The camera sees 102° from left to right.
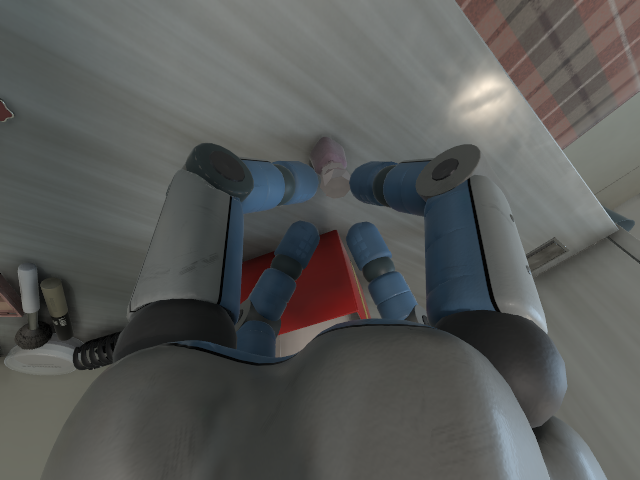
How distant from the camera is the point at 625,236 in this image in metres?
0.35

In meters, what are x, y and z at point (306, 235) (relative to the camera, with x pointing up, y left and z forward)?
(0.003, 0.008, 0.156)

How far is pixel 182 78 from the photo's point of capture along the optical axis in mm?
165

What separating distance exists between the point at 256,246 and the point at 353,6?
21.0 cm

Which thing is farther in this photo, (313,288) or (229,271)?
(313,288)

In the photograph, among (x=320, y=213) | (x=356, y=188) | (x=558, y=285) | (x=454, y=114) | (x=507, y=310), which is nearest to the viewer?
(x=507, y=310)

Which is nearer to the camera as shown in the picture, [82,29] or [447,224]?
[447,224]

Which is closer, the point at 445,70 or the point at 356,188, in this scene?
the point at 356,188

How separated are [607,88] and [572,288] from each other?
0.43 m

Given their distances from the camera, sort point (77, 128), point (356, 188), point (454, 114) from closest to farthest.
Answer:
point (356, 188), point (77, 128), point (454, 114)

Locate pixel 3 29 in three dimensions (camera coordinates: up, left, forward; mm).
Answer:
(112, 168, 139)

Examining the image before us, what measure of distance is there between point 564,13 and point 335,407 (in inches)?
25.58

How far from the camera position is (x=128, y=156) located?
0.638 ft

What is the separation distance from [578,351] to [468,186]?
0.44 metres

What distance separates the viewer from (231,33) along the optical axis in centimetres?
15.3

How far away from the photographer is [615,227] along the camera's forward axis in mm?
348

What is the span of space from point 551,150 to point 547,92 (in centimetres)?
37.9

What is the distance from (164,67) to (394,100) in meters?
0.15

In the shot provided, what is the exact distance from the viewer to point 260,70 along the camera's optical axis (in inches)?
6.61

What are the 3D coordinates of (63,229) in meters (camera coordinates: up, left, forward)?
(0.009, 0.227, 0.232)

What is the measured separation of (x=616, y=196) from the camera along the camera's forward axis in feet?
4.82

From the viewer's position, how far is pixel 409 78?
0.18 m

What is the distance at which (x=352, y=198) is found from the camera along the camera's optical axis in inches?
9.92
